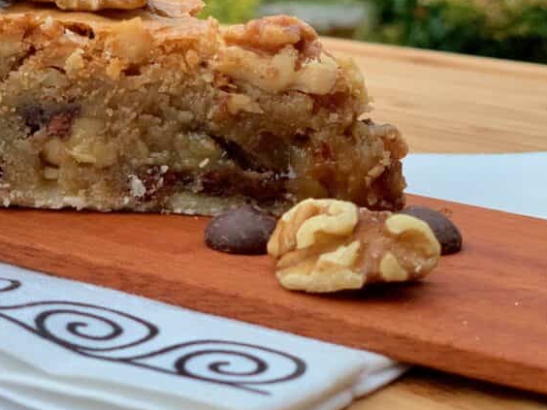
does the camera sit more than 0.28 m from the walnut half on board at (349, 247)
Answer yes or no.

Yes.

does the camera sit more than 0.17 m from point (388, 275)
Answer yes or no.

Yes.

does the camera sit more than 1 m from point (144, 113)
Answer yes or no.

No.

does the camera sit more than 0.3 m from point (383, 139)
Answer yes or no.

Yes.

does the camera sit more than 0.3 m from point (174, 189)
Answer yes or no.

Yes.

